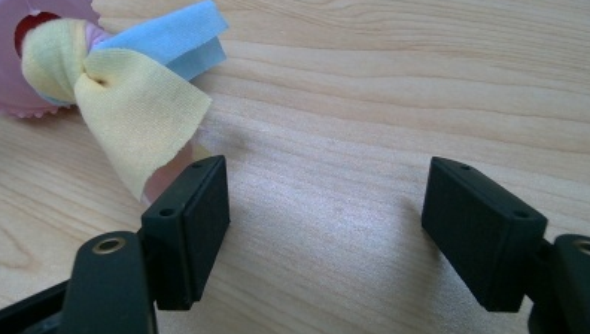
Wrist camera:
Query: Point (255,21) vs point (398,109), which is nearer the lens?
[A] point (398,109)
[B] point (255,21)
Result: A
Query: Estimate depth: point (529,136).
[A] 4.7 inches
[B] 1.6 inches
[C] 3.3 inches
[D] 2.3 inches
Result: A
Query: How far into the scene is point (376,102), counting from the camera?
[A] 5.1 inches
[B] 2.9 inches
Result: A
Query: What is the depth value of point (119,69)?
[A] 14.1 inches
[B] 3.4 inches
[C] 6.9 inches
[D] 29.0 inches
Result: B
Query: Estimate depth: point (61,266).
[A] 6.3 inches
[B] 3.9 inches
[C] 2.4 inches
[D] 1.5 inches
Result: B
